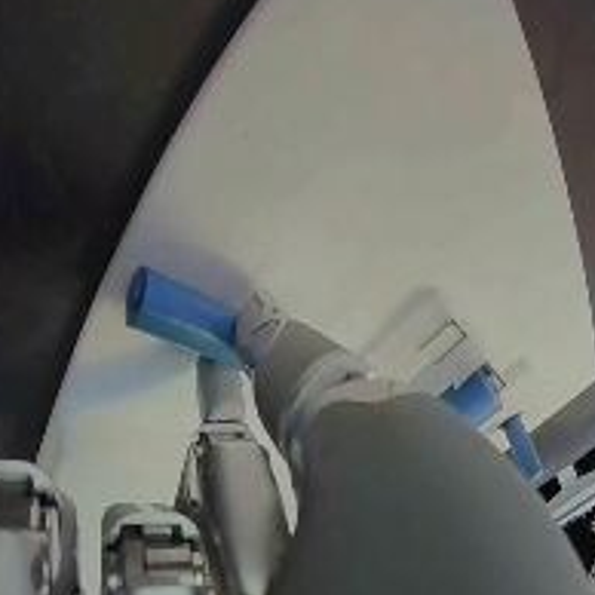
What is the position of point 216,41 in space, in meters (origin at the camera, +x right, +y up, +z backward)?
(-0.018, 0.048, -0.091)

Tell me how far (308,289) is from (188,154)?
2.26 inches

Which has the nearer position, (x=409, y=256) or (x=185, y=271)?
(x=185, y=271)

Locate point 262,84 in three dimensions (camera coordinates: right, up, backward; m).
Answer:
(-0.008, 0.041, -0.097)

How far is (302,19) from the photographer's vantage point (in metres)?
0.091

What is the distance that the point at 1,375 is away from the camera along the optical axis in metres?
0.116

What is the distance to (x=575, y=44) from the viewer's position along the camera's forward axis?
0.115 metres

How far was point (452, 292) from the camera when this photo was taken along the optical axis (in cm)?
16.9

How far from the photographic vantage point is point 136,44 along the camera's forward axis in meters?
0.085

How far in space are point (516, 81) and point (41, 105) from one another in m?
0.128

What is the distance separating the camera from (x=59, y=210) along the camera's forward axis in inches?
3.88

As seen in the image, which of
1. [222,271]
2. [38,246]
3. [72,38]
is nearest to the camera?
[72,38]

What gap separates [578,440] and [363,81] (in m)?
0.586

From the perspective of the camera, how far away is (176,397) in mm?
149

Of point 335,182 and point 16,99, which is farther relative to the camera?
point 335,182

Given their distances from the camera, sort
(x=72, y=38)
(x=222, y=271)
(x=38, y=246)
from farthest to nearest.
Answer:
(x=222, y=271)
(x=38, y=246)
(x=72, y=38)

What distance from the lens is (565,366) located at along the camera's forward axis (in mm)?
271

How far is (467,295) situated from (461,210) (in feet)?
0.141

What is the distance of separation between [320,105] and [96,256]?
2.63 inches

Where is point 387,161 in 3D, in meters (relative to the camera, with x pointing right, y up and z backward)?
(0.026, 0.033, -0.122)

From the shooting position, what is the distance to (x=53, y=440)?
13.7 centimetres
